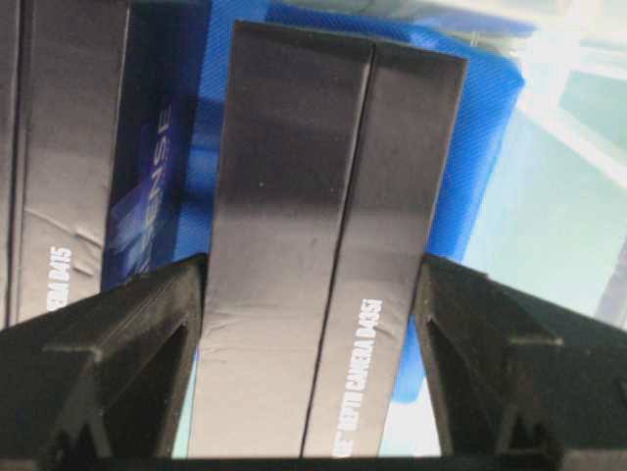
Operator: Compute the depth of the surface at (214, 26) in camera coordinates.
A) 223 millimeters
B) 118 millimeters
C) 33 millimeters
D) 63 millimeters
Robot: A)
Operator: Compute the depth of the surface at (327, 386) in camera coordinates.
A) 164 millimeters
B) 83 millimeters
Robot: A)
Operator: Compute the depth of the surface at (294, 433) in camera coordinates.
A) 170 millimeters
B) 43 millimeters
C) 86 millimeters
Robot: A)
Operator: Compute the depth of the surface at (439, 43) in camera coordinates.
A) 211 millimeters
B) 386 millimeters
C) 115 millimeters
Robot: A)
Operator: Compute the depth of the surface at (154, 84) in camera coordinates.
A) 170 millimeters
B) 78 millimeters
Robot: A)
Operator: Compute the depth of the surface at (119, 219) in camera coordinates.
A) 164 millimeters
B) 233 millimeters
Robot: A)
